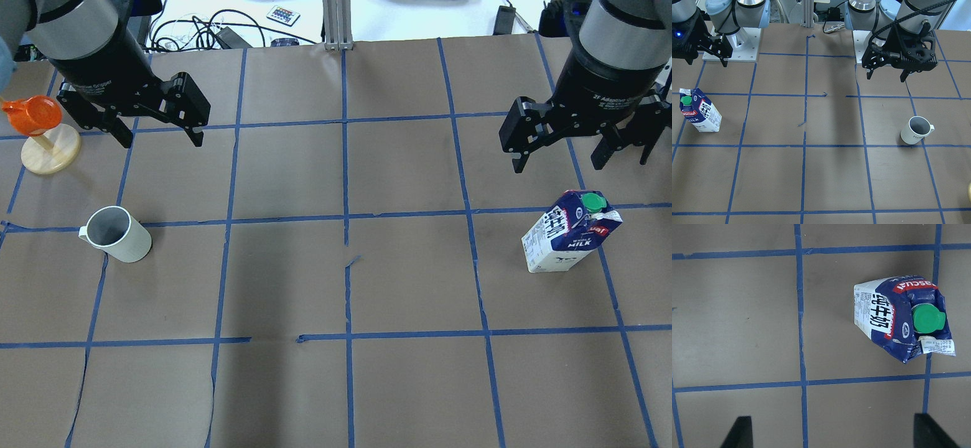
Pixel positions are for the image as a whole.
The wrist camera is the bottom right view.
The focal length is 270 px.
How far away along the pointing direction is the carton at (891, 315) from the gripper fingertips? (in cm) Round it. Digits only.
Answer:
18
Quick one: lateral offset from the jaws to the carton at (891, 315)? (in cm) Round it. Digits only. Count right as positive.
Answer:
9
